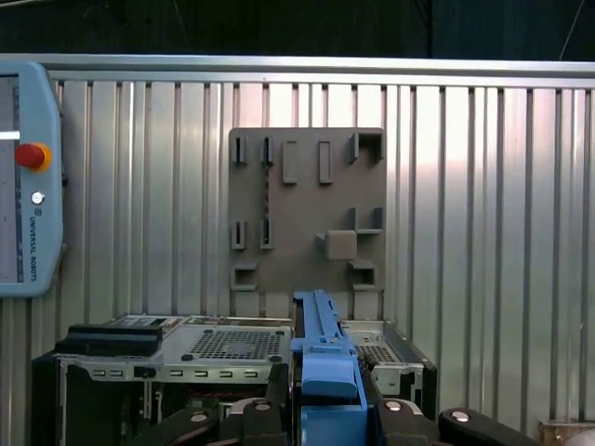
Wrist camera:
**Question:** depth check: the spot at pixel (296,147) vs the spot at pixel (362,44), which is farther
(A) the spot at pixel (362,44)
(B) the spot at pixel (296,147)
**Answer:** (A) the spot at pixel (362,44)

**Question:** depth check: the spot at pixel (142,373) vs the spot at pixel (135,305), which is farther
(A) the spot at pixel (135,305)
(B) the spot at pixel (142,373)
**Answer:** (A) the spot at pixel (135,305)

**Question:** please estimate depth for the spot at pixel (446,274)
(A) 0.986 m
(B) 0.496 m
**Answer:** (B) 0.496 m

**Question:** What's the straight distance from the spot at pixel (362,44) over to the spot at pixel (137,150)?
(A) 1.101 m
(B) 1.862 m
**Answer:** (A) 1.101 m

